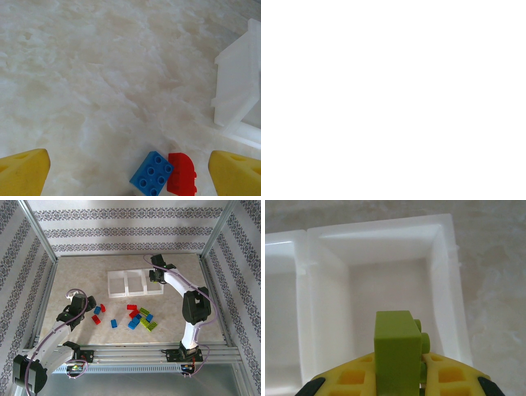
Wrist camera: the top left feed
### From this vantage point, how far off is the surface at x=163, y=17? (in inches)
about 12in

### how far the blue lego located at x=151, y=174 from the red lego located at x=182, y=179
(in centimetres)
about 4cm

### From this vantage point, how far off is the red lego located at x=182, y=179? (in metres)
about 0.19m

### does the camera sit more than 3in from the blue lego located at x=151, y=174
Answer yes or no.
yes

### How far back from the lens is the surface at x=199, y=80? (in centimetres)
about 28cm

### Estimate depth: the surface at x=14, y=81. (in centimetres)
about 21cm

